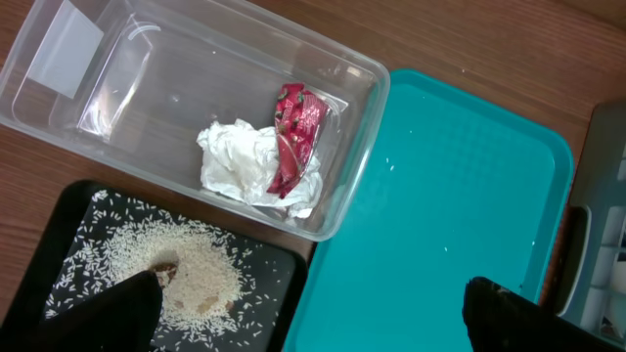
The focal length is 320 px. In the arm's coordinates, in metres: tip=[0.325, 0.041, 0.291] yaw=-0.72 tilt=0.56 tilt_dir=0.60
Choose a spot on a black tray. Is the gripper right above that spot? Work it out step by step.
Black tray: at (74, 208)
Going straight down, the gripper lands at: (276, 228)
Gap right in the picture ≈ -0.221 m
Gap up in the picture ≈ 0.016 m
Picture right, in the arm's axes = (cos(yaw), sin(yaw)) = (cos(-0.72), sin(-0.72)) = (0.752, -0.659)
Picture up, in the arm's axes = (-sin(yaw), cos(yaw)) = (0.659, 0.752)
Move = gap right · picture right + gap up · picture up = -0.221 · (0.752, -0.659) + 0.016 · (0.659, 0.752) = (-0.156, 0.158) m
Goal = tip + move = (0.325, 0.041) + (-0.156, 0.158) = (0.169, 0.199) m
Length of the move = √((-0.156)² + 0.158²) = 0.222 m
Lined up (within 0.02 m)? 0.222 ≥ 0.02, so no
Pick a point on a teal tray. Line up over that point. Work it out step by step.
Teal tray: at (453, 218)
Going straight down, the gripper lands at: (276, 228)
Gap right in the picture ≈ 0.235 m
Gap up in the picture ≈ 0.008 m
Picture right, in the arm's axes = (cos(yaw), sin(yaw)) = (cos(-0.72), sin(-0.72)) = (0.752, -0.659)
Picture up, in the arm's axes = (-sin(yaw), cos(yaw)) = (0.659, 0.752)
Move = gap right · picture right + gap up · picture up = 0.235 · (0.752, -0.659) + 0.008 · (0.659, 0.752) = (0.182, -0.149) m
Goal = tip + move = (0.325, 0.041) + (0.182, -0.149) = (0.507, -0.108) m
Length of the move = √(0.182² + (-0.149)²) = 0.235 m
Lined up already (within 0.02 m)? 0.235 ≥ 0.02, so no
